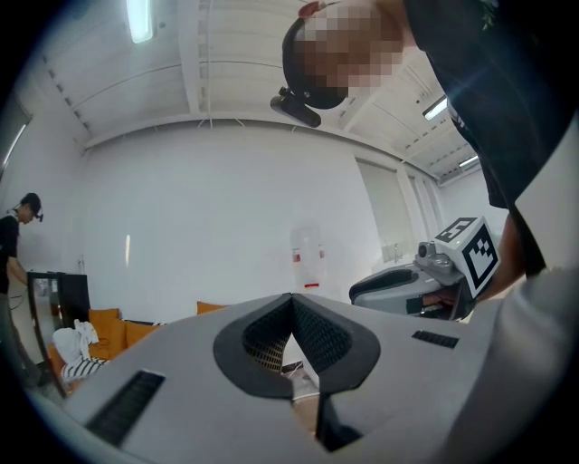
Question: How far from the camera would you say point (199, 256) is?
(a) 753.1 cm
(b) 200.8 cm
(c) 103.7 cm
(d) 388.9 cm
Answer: c

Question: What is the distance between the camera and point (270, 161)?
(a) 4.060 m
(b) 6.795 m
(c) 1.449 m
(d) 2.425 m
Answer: c

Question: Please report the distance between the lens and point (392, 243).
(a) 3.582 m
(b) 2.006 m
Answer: b

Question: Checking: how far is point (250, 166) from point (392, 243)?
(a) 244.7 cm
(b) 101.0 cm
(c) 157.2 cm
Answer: a

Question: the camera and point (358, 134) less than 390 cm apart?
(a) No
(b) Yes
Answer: b

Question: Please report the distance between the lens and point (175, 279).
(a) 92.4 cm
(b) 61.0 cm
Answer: a

